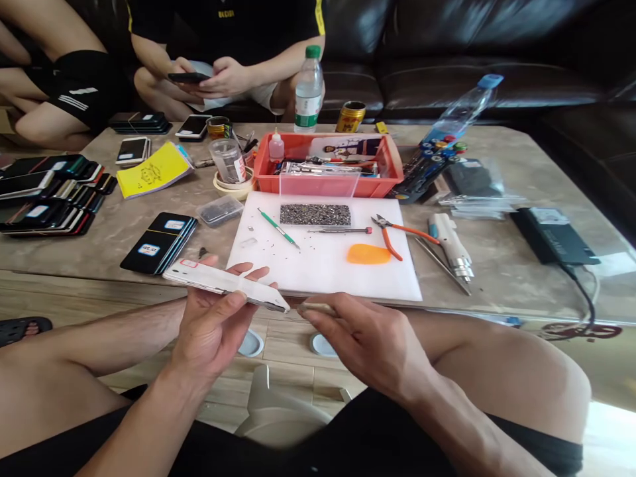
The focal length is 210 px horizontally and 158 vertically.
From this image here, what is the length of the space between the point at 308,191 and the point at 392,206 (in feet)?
0.645

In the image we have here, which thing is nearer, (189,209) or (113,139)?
(189,209)

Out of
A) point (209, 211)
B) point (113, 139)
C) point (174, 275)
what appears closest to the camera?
point (174, 275)

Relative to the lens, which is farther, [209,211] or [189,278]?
[209,211]

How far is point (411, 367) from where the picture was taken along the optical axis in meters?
0.200

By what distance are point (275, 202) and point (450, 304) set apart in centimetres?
42.9

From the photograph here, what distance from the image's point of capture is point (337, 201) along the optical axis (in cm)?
50.1

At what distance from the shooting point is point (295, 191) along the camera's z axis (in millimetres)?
505

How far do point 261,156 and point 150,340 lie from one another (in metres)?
0.573

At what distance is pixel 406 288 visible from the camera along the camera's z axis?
1.324 ft

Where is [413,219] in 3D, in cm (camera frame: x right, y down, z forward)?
(20.8, -5.6, 53.2)

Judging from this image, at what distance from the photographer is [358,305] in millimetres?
225

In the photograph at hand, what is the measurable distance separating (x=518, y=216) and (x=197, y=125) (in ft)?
3.852

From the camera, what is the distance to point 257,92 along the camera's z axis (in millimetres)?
971

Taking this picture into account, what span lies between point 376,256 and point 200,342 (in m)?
0.346

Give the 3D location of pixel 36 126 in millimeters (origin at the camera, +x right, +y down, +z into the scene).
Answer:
(-1372, -736, 736)

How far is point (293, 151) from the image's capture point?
566 millimetres

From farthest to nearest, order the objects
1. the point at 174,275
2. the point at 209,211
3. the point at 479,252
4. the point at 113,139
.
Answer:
the point at 113,139 → the point at 479,252 → the point at 209,211 → the point at 174,275

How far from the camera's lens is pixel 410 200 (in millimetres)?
549

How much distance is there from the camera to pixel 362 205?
503mm

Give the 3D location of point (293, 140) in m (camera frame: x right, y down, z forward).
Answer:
(-0.068, -0.342, 0.546)

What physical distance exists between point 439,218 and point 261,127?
68.2 cm
